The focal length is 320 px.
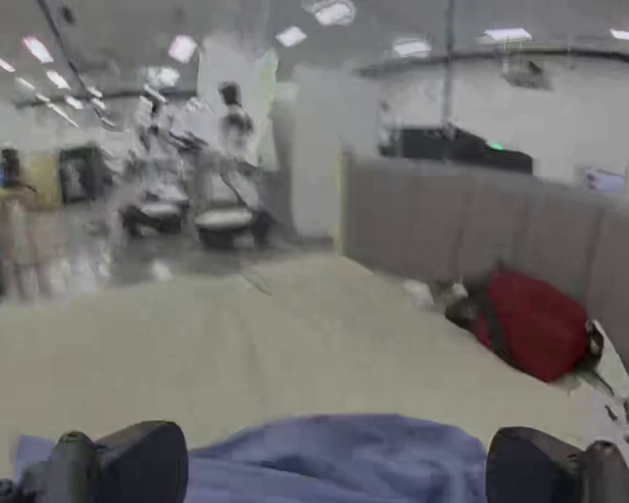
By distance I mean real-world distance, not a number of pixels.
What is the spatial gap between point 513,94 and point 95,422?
7278 millimetres

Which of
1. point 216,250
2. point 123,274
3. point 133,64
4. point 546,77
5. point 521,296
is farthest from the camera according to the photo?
point 133,64

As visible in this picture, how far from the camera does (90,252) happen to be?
2.830 metres

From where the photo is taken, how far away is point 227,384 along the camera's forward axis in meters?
0.461

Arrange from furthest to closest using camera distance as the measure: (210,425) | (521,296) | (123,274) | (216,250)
(216,250) > (123,274) > (521,296) > (210,425)

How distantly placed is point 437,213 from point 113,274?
250.4cm

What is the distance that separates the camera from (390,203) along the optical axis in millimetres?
938

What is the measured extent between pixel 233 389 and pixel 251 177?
2795mm

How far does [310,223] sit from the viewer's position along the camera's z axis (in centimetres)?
329.0

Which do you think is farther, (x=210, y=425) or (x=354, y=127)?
(x=354, y=127)

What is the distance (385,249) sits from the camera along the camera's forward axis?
0.981 metres

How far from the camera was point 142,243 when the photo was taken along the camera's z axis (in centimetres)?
316.1

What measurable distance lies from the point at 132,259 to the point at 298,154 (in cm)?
186.5

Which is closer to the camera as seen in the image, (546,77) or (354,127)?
(354,127)

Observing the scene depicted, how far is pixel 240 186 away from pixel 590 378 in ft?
9.655

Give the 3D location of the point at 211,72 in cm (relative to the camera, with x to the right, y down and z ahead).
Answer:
(-192.1, -332.6, 511.9)

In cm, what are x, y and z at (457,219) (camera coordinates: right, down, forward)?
(36.5, -8.8, 75.8)

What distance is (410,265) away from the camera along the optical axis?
0.905m

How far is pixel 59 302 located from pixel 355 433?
81.9 centimetres

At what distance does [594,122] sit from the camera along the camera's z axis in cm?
383.7

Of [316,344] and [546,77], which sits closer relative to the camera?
[316,344]

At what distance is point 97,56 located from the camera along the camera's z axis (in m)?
4.934

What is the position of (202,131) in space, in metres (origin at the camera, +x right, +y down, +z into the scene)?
(-1.002, -1.079, 2.619)
